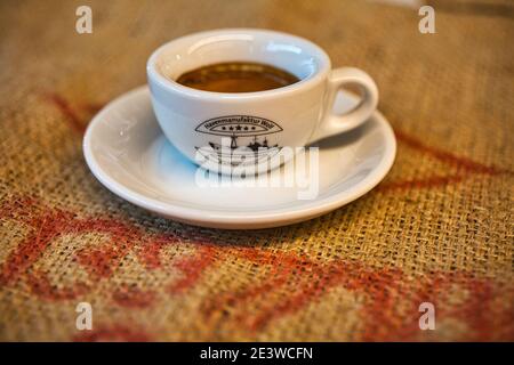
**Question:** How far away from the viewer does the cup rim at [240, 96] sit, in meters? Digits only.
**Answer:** 0.280

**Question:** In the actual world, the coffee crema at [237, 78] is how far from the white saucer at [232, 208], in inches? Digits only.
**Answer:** 2.5

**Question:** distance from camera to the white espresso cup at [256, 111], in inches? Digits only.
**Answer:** 11.1

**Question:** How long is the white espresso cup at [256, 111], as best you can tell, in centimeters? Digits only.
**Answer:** 8.2

